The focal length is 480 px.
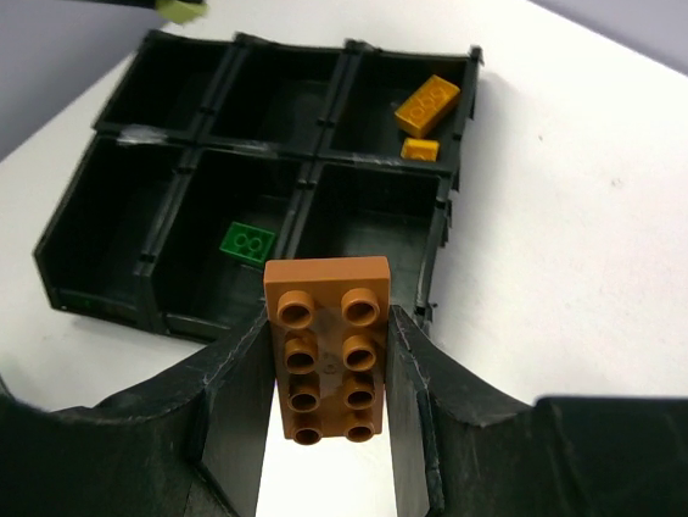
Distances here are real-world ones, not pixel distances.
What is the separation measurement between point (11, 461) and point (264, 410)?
8.9 centimetres

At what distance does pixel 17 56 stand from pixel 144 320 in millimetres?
406

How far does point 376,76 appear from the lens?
50.4 centimetres

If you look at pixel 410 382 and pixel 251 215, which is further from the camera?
pixel 251 215

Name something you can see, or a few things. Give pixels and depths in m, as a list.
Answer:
- orange legos (426, 104): 0.486 m
- green brick (247, 243): 0.462 m
- orange-brown lego (329, 331): 0.130 m

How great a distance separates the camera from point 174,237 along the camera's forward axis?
0.427m

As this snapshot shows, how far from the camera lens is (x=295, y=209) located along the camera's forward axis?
401 mm

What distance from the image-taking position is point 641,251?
409 mm

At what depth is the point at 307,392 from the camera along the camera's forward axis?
0.448 feet

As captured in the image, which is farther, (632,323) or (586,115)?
(586,115)

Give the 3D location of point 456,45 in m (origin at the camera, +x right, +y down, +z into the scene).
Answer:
(0.127, -0.240, 0.535)

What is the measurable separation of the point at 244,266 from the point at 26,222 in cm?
29.1

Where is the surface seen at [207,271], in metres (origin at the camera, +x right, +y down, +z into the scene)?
(-0.137, 0.013, 0.481)

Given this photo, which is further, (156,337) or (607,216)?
(156,337)

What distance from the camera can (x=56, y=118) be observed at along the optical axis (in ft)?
2.023

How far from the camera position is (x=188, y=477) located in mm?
67

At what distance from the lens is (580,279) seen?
0.411m

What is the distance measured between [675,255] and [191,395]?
44.8 cm
